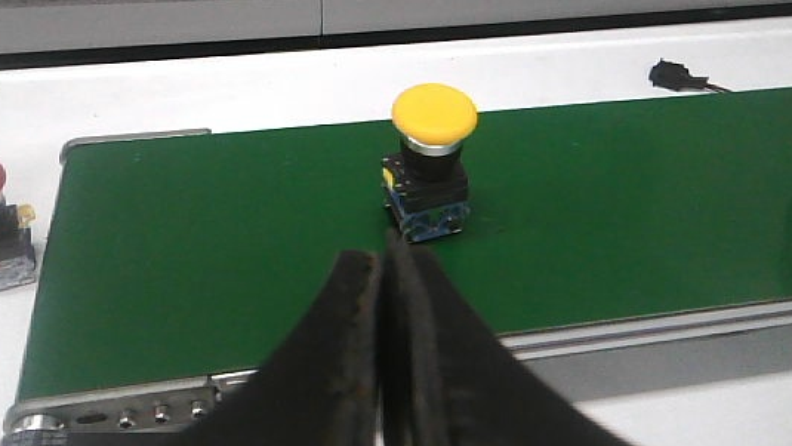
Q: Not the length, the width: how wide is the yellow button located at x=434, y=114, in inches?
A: The yellow button located at x=434, y=114 is approximately 1.5 in in width.
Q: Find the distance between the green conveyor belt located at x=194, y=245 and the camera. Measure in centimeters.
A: From where the picture was taken, the green conveyor belt located at x=194, y=245 is about 35.3 cm away.
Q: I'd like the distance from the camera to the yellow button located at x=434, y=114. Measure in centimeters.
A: From where the picture was taken, the yellow button located at x=434, y=114 is about 32.0 cm away.
